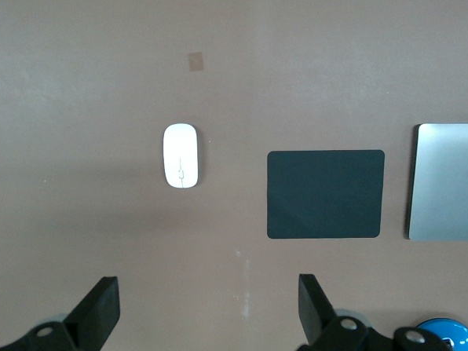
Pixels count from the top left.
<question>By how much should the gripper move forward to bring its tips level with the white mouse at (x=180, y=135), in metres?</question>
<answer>roughly 0.367 metres</answer>
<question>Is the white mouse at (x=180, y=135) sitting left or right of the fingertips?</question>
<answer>left</answer>
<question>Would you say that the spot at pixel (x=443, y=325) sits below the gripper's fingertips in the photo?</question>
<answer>yes</answer>
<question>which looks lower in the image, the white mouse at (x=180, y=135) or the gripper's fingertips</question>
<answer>the gripper's fingertips</answer>
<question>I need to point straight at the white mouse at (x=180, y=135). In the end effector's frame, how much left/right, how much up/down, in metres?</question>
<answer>left 0.073 metres / up 0.083 metres</answer>
